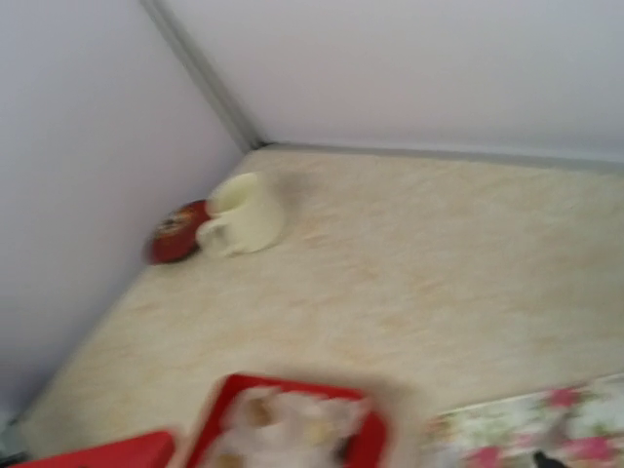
Query: Estimate the distance from the camera to the spot at column 596, row 286. In centimetres, please. Round it.
Result: about 45 centimetres
Query: Estimate depth: the spot at column 334, row 136. In centimetres, please. Round it.
Result: about 89 centimetres
Query: Let me check the distance from the spot at column 399, row 142 to the spot at column 596, row 286. In centimetres, please. Round it.
Result: about 42 centimetres
Query: I want to know how far the spot at column 148, row 220 is from the camera. In centimetres, please. Round it.
Result: about 95 centimetres
Query: whats closer to the camera the spot at column 301, row 125 or the spot at column 399, row 142
Result: the spot at column 399, row 142
Query: Can you tell how far the spot at column 136, row 161 is from the camera? In centimetres, please. Round it.
Result: about 91 centimetres
Query: Depth of the spot at column 145, row 19 from the viewer? In centimetres, please. Round it.
Result: about 87 centimetres
